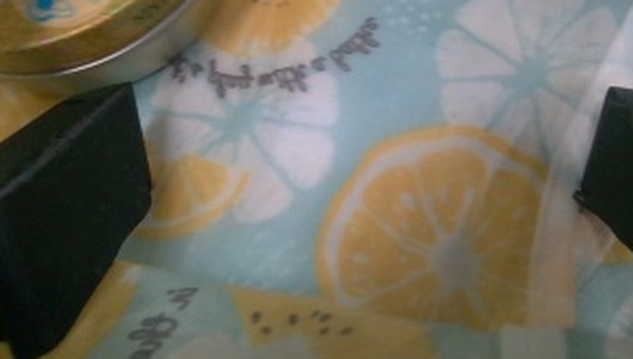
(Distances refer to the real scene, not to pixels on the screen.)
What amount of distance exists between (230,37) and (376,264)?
0.187 ft

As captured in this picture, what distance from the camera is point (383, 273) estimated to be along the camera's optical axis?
93mm

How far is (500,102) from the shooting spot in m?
0.10

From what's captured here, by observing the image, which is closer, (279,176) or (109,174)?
(109,174)

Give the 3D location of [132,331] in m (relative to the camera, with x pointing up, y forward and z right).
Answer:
(-0.024, 0.078, -0.030)

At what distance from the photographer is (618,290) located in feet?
0.29

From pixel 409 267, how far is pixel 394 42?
4.8cm

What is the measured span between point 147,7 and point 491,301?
0.08 meters

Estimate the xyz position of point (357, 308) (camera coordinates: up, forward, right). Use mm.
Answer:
(-24, 90, 8)

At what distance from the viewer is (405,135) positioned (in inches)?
3.80

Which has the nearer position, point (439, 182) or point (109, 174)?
point (109, 174)

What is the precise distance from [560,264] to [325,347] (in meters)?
0.05

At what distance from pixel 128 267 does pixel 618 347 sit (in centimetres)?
8.5

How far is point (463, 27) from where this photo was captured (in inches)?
3.92

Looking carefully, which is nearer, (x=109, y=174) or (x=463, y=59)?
(x=109, y=174)

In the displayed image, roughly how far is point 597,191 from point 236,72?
0.242 feet

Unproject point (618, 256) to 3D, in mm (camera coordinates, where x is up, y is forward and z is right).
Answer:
(-15, 91, 60)

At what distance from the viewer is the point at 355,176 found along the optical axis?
3.77 inches

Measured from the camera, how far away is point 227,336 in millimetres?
78

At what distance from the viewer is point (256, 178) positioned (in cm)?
9.6

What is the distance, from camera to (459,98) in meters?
0.10
